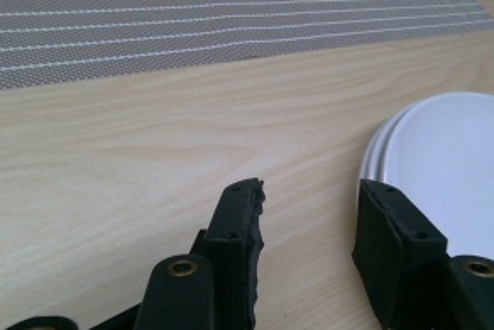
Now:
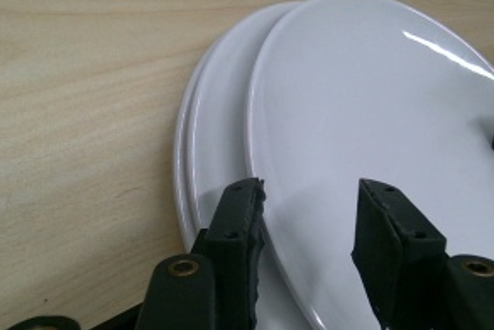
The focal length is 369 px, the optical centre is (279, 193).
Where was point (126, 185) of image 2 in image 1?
[322, 240]
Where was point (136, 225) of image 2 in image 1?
[331, 268]
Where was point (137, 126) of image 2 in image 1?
[324, 198]
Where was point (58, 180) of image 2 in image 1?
[283, 236]
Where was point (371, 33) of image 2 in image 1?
[488, 114]
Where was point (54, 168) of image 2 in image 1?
[280, 228]
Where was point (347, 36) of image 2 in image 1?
[469, 119]
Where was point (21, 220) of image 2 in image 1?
[267, 262]
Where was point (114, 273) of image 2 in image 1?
[322, 300]
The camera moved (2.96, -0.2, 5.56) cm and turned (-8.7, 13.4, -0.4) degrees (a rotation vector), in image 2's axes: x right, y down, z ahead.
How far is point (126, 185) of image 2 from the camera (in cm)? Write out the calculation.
In image 1: (322, 240)
Lens distortion: small
Without the rotation = (322, 240) rotated by (8.7, -13.4, 0.4) degrees = (235, 183)
Disparity in x = 235 - 126 = 109 px
Pixels from centre = 235 - 279 = -44 px
Depth = (focal length × move right - pixels from centre × move ahead) / disparity = (369 × 2.96 - (-44) × 5.56) / 109 = (1092.24 - (-244.64)) / 109 = 1336.88 / 109 = 12.3 cm
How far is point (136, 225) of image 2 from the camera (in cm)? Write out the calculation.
In image 1: (331, 268)
Lens distortion: small
Without the rotation = (331, 268) rotated by (8.7, -13.4, 0.4) degrees = (244, 211)
Disparity in x = 244 - 136 = 108 px
Pixels from centre = 244 - 279 = -35 px
Depth = (focal length × move right - pixels from centre × move ahead) / disparity = (369 × 2.96 - (-35) × 5.56) / 108 = (1092.24 - (-194.6)) / 108 = 1286.84 / 108 = 11.9 cm
